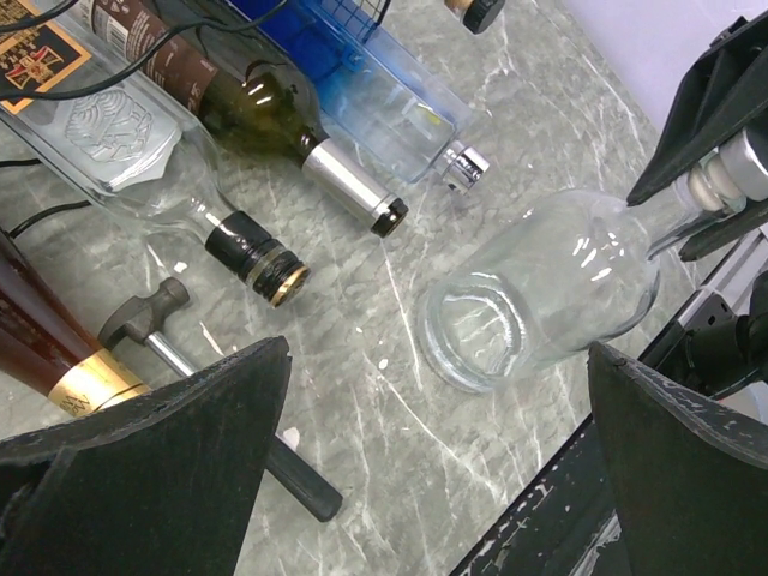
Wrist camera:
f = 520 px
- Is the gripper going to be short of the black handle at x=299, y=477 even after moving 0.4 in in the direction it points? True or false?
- true
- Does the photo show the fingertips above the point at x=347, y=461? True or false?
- True.
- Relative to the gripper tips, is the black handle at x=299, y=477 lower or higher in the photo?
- The black handle at x=299, y=477 is lower in the photo.
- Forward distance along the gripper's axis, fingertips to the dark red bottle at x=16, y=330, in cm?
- Approximately 4.4 cm.
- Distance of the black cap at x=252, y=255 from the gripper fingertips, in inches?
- 6.4 in away.
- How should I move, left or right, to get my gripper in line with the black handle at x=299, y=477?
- Looks like left.
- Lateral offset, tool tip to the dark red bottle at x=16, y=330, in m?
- For the dark red bottle at x=16, y=330: 0.185 m left.
